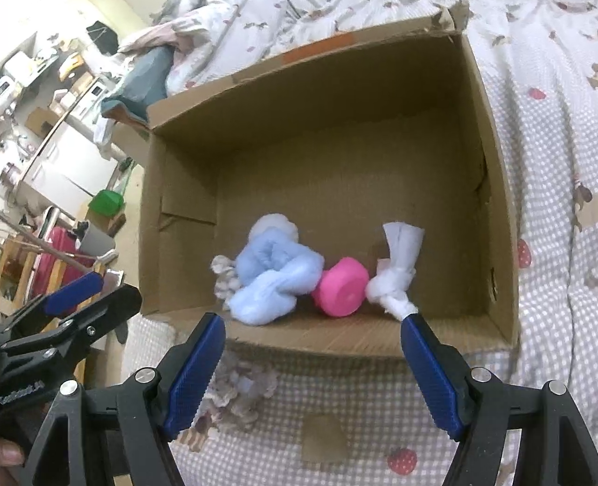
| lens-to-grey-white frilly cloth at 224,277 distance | 28 cm |
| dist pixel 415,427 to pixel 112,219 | 225 cm |
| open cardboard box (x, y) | 499,210 |
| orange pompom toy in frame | false |
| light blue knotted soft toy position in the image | 271,275 |
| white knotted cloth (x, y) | 397,270 |
